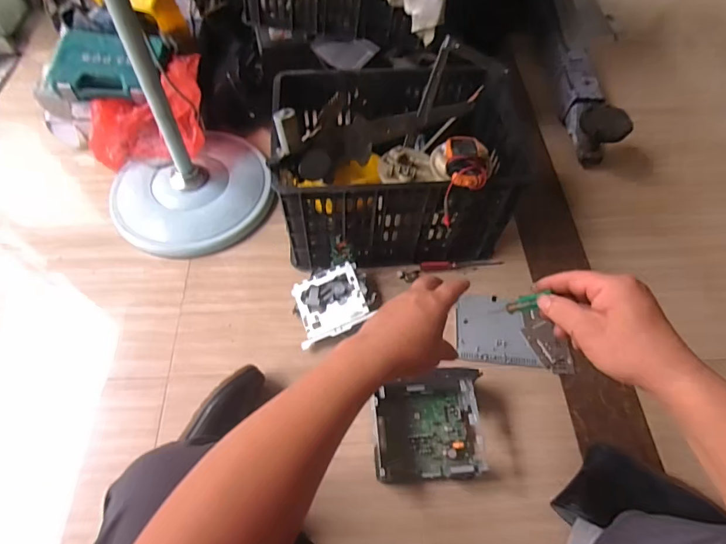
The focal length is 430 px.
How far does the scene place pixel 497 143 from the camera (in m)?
0.96

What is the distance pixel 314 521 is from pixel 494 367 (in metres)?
0.45

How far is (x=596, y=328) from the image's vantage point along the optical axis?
34.2 centimetres

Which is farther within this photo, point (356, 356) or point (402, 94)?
point (402, 94)

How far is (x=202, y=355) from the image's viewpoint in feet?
2.93

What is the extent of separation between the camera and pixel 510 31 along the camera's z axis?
4.728 feet

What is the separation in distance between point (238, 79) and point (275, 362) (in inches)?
31.46

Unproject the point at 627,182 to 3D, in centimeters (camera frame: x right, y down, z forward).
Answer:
(74.1, -25.0, 120.2)

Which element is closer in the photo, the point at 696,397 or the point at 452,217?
the point at 696,397

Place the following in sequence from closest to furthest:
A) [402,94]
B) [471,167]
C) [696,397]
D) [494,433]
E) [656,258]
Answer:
[696,397] < [471,167] < [494,433] < [402,94] < [656,258]

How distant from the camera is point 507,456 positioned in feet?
2.67

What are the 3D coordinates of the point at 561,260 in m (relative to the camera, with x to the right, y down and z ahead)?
(0.497, -0.029, 1.076)

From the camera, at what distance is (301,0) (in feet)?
3.41

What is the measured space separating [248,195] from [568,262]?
0.82 m

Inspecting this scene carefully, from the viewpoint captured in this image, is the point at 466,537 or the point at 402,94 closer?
the point at 466,537

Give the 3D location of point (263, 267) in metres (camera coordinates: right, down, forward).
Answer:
(-0.239, -0.012, 1.028)

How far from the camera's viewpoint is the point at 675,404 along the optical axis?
1.038ft

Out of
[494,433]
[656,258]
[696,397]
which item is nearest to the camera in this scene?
[696,397]

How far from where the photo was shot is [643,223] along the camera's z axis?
1.17 metres

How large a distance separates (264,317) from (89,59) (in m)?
0.84

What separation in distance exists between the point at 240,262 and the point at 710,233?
117.6 centimetres

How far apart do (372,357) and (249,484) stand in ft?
0.43

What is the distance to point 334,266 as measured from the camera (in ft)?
3.08
